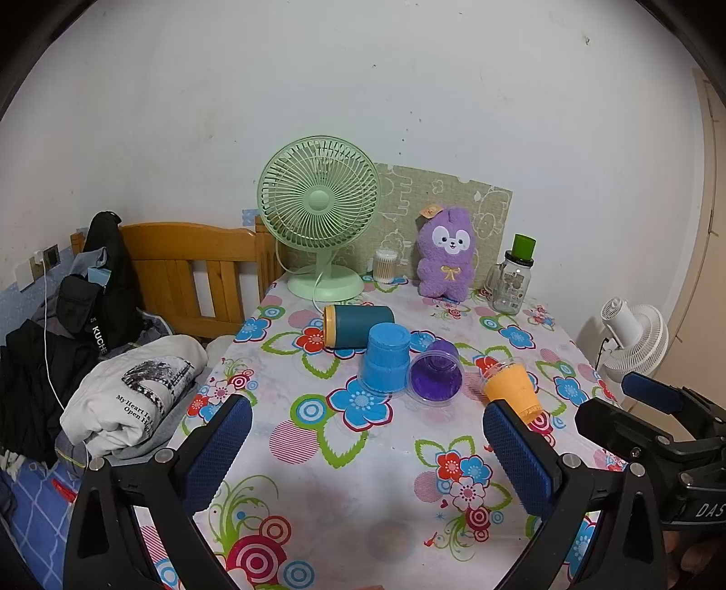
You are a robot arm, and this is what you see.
- lens-to-surface at (412, 409) distance (centimetres): 35
- depth to the surface at (355, 259) (centimetres): 71
- the surface at (303, 154)/the surface at (529, 472) closer to camera: surface at (529, 472)
